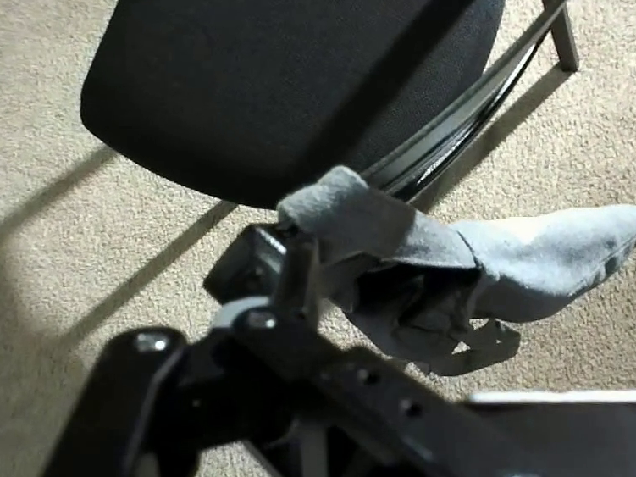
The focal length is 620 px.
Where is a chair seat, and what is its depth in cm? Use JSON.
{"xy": [305, 24], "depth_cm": 65.4}
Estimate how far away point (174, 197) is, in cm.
123.0
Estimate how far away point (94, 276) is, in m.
1.255
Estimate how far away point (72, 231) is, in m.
1.286
